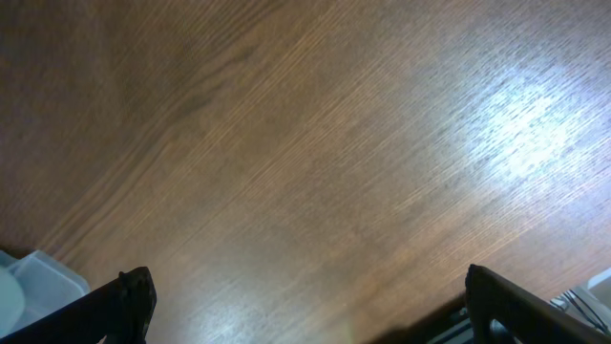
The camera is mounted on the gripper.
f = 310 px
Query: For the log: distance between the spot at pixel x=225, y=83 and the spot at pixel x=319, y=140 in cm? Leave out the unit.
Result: 9.0
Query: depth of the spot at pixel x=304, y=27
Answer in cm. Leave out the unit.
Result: 23.2
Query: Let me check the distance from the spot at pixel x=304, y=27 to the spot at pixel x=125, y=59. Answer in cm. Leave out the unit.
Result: 14.5
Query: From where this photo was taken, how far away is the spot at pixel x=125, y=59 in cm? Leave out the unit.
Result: 24.7
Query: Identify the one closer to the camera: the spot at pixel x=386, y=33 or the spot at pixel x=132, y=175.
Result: spot at pixel x=386, y=33
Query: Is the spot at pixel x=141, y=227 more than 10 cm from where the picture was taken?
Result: Yes.
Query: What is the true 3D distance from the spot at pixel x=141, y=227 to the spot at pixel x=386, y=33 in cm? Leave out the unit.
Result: 28.3
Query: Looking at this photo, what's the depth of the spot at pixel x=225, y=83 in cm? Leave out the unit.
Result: 25.0
